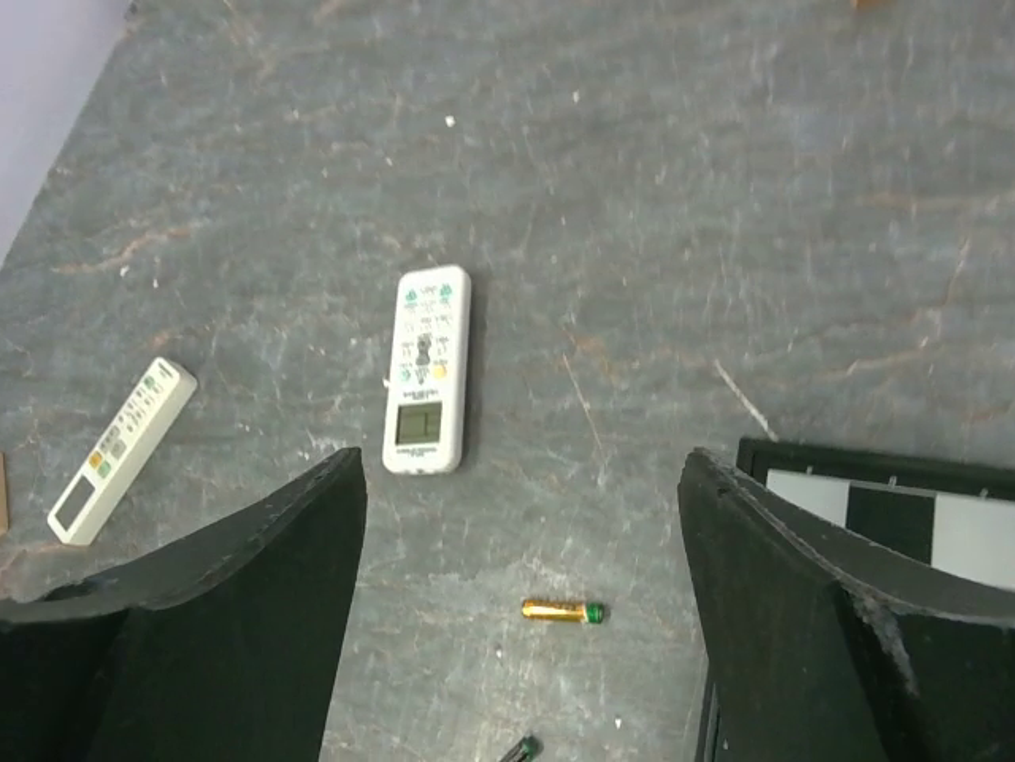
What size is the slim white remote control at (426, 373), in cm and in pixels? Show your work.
Physical span ≈ 13.1 cm
Edge pixels: (421, 473), (432, 268)
Span in pixels = sqrt((432 - 421)^2 + (473 - 268)^2) = 205 px
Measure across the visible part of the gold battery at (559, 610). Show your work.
Physical span ≈ 4.3 cm
Edge pixels: (522, 608), (603, 613)
Span in pixels = sqrt((603 - 522)^2 + (613 - 608)^2) = 81 px
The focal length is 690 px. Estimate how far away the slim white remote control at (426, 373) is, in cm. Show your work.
Distance = focal length * physical span / span in pixels = 690 * 13.1 / 205 = 44.1 cm
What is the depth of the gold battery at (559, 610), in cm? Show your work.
Distance = focal length * physical span / span in pixels = 690 * 4.3 / 81 = 36.6 cm
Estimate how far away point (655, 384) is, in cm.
38.6
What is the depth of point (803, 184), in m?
0.389
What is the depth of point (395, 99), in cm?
53.5
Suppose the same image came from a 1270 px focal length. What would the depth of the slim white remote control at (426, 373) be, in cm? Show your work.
Distance = focal length * physical span / span in pixels = 1270 * 13.1 / 205 = 81.2 cm
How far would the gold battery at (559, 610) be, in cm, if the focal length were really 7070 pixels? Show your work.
Distance = focal length * physical span / span in pixels = 7070 * 4.3 / 81 = 375.3 cm
